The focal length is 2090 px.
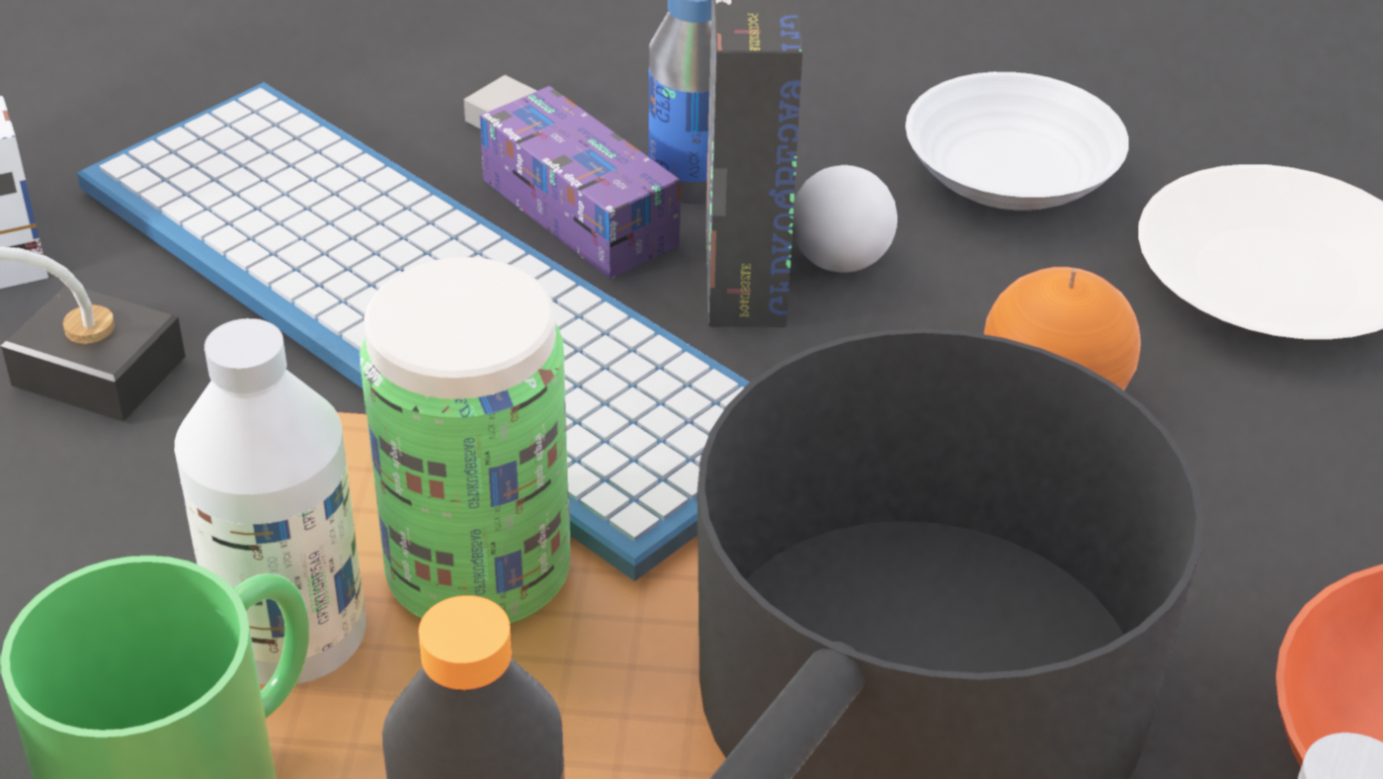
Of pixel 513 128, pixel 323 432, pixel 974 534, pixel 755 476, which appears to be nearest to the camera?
pixel 323 432

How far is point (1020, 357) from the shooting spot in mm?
899

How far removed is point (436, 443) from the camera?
2.767ft

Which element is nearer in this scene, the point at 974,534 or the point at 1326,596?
the point at 1326,596

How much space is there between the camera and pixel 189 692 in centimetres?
85.0

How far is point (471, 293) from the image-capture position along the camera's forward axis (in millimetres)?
861

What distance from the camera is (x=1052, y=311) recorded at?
0.99 meters

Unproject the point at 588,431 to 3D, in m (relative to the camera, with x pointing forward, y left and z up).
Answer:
(1.001, 0.050, -0.020)

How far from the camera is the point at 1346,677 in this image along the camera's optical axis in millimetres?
887

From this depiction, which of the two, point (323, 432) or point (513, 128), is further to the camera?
point (513, 128)

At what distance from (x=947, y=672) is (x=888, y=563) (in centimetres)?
19.7

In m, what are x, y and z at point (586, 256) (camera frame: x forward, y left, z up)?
(1.126, 0.057, 0.072)

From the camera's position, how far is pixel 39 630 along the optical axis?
0.79 m

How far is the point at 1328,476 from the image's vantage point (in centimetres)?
101.0

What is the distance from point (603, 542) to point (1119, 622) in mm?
233

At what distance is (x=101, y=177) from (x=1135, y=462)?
1.967 feet

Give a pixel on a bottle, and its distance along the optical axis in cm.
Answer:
(273, 494), 82.4 cm

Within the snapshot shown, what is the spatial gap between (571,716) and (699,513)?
0.12 metres
